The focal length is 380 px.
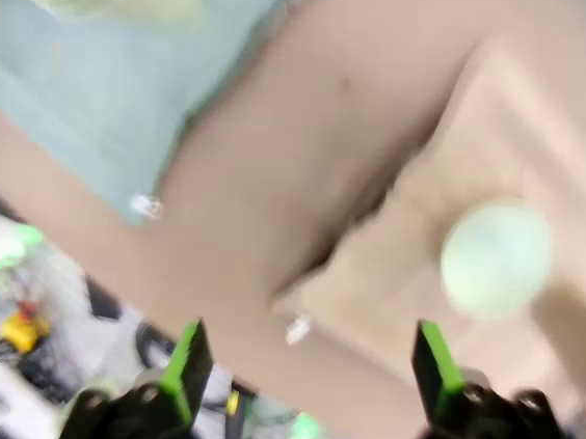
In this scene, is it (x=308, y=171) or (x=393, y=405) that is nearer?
(x=308, y=171)

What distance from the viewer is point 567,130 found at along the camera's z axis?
0.316 meters

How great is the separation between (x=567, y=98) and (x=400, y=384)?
15.38 inches

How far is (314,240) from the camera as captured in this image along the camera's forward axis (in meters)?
0.381

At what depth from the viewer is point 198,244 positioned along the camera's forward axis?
1.300 ft

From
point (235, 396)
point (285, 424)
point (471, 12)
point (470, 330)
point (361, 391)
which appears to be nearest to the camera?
point (471, 12)

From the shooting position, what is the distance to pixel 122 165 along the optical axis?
370 mm

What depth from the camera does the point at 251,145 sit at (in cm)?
36.0

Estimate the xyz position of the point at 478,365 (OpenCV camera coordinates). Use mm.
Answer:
(226, 178, 397)

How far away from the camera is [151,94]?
35.0 centimetres

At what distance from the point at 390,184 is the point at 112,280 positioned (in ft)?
1.116

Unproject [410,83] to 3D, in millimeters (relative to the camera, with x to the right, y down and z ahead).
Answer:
(110, -129, 327)

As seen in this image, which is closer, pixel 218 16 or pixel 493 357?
pixel 218 16

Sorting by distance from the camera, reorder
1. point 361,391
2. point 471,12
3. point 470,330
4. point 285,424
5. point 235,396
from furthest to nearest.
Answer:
point 285,424 > point 235,396 > point 361,391 > point 470,330 > point 471,12

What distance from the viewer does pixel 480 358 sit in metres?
0.395

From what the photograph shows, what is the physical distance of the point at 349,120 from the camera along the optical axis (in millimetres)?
343

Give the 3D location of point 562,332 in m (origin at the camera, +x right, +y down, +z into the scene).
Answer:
(0.275, 0.113, 0.302)

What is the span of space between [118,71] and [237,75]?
0.131 meters

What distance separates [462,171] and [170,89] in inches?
11.59

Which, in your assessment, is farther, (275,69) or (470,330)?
(470,330)

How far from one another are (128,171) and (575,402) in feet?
2.307

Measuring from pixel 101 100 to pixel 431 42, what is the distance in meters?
0.340

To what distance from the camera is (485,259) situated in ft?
1.024
